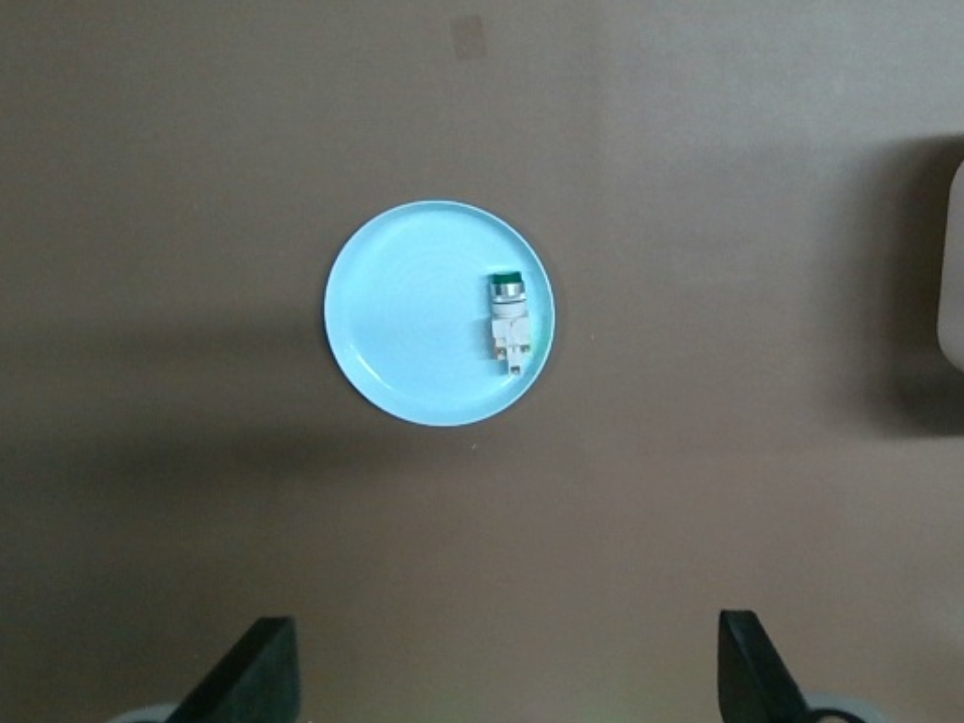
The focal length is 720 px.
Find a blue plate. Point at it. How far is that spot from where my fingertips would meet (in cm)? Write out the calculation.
Where the fingertips would meet: pixel (512, 630), depth ~ 16.4 cm
Blue plate: pixel (410, 277), depth ~ 58.0 cm
Forward = object depth - fingertip depth = 58.0 - 16.4 = 41.6 cm
Right of the fingertips ~ -10.9 cm
Down from the fingertips ~ -12.9 cm
Total distance = sqrt(forward**2 + right**2 + down**2) = sqrt(41.6**2 + (-10.9)**2 + (-12.9)**2) = 44.9 cm
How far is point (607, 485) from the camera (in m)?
0.63
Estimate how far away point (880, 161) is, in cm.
57.2
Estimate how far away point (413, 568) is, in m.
0.65
